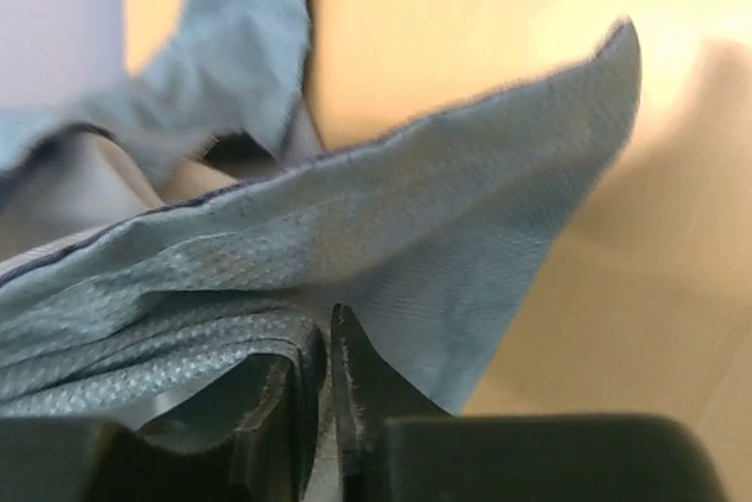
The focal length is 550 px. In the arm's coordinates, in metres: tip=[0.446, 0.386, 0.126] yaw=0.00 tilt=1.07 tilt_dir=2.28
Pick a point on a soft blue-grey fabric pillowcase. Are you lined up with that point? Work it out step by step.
Soft blue-grey fabric pillowcase: at (379, 245)
Going straight down, the gripper lands at: (415, 297)
Gap right in the picture ~ 0.001 m
Gap up in the picture ~ 0.018 m
Picture right, in the arm's axes = (cos(yaw), sin(yaw)) = (cos(0.00), sin(0.00)) = (1.000, 0.000)
Picture up, in the arm's axes = (-sin(yaw), cos(yaw)) = (0.000, 1.000)
Move = gap right * picture right + gap up * picture up = 0.001 * (1.000, 0.000) + 0.018 * (0.000, 1.000) = (0.001, 0.018) m
Target = tip + move = (0.446, 0.386) + (0.001, 0.018) = (0.447, 0.404) m
Distance to move = sqrt(0.001**2 + 0.018**2) = 0.018 m
Lined up (within 0.02 m)? 0.018 < 0.02, so yes
